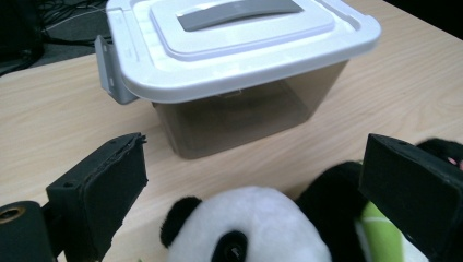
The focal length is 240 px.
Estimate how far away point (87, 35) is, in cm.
151.8
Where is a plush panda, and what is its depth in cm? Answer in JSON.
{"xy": [249, 226], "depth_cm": 13.8}
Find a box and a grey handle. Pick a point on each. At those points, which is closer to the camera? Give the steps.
Box: pixel (234, 62), depth ≈ 17.9 cm
Grey handle: pixel (224, 13), depth ≈ 21.9 cm
Comparison: 17.9 < 21.9
Answer: box
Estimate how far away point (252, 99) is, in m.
0.225
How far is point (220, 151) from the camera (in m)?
0.280
